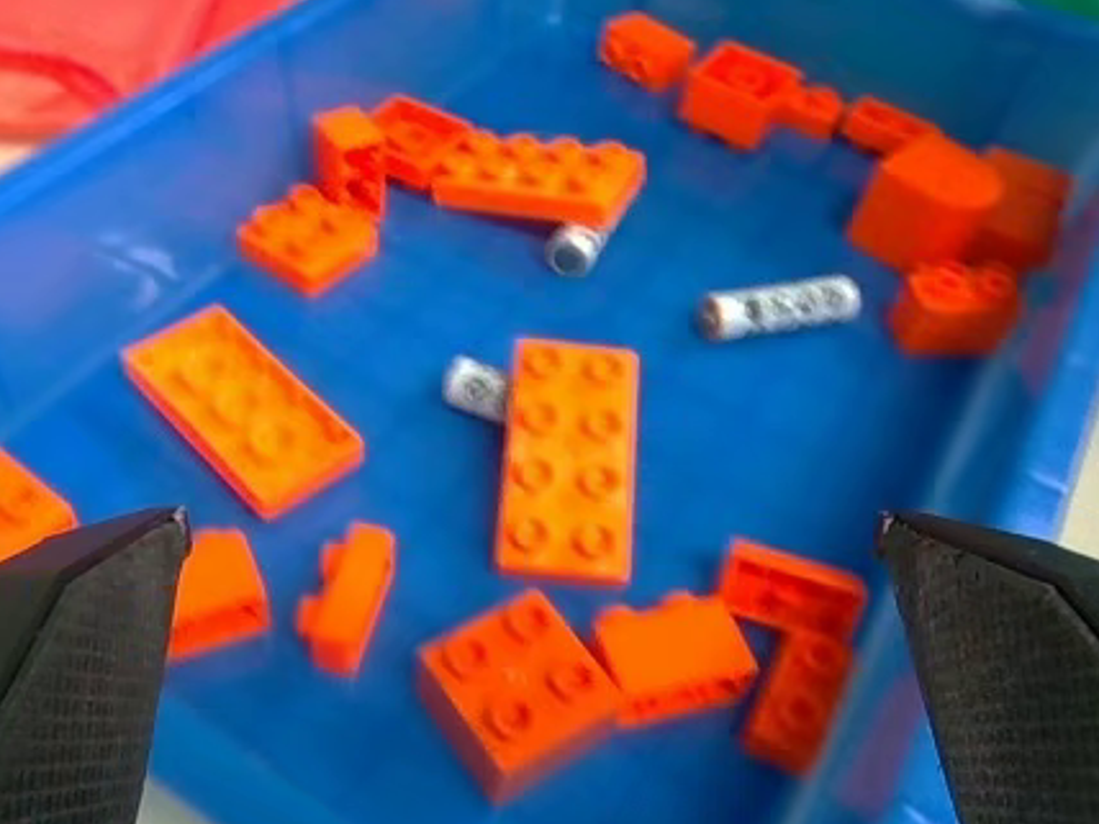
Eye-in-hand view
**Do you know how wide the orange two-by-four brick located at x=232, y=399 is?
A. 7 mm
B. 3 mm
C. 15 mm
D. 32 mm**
D

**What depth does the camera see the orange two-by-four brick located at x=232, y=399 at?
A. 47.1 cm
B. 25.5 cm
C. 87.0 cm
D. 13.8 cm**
B

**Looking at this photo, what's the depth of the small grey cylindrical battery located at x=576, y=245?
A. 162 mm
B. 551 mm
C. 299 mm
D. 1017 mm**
C

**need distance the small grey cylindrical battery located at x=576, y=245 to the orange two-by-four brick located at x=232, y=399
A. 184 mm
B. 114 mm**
B

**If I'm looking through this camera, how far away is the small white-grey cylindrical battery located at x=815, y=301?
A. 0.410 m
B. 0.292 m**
B

